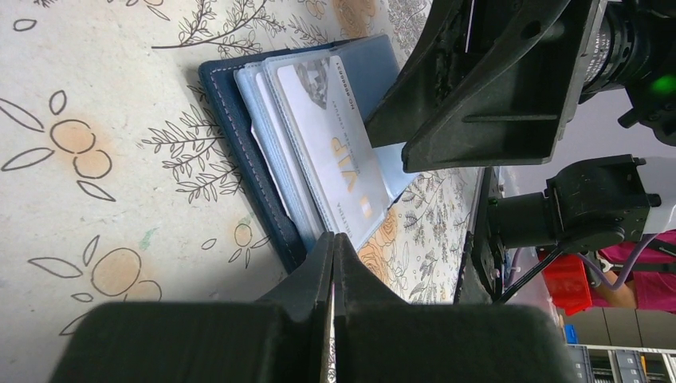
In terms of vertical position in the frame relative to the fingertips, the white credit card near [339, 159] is further up.
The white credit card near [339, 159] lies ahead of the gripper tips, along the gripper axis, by 3cm.
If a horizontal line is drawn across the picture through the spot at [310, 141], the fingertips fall below it.
